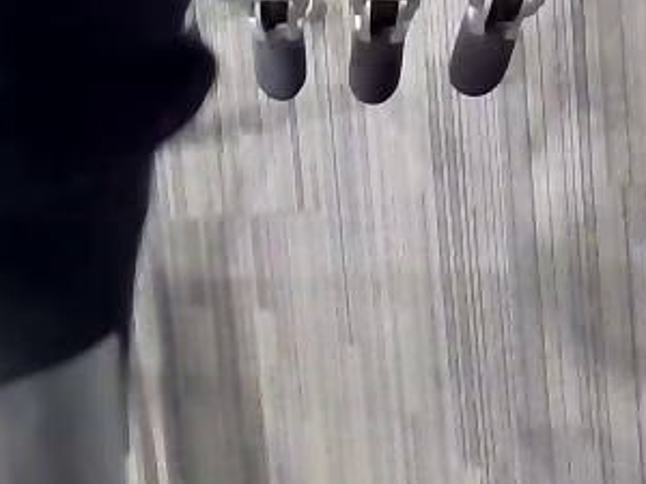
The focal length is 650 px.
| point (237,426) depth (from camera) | 0.849 m |
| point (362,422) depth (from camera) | 0.758 m |
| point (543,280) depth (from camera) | 0.646 m |
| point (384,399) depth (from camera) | 0.742 m |
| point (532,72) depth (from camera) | 0.626 m |
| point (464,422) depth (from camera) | 0.702 m |
